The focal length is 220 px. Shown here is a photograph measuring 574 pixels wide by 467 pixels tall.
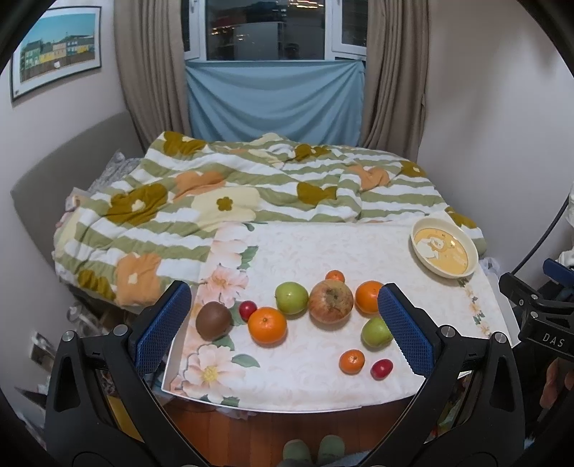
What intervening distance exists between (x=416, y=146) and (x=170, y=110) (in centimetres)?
177.3

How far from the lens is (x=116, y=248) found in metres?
0.678

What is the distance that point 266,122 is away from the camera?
5.040 feet

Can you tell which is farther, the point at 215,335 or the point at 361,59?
the point at 361,59

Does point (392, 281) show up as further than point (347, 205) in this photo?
No

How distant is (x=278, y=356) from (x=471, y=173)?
1219 mm

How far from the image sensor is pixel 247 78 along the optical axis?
51.87 inches

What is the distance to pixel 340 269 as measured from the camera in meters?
0.421

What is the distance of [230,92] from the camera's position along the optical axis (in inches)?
54.35

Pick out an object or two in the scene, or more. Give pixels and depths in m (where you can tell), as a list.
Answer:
- kiwi [213,320]: 0.301 m
- small tangerine [334,276]
- brownish-red apple [331,301]: 0.305 m
- small red fruit [247,309]: 0.330 m
- green apple [291,297]: 0.327 m

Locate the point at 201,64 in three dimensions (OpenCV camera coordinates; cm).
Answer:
(-60.5, -111.6, 121.1)

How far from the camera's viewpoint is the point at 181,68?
1.064 metres

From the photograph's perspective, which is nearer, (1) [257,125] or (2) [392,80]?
(2) [392,80]

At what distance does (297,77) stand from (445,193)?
1.247 meters

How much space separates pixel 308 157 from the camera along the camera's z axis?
124.6 cm

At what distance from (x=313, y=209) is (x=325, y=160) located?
455 millimetres

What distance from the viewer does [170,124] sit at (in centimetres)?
132.8

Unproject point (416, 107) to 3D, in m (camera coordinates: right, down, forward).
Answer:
(0.910, -0.786, 1.195)
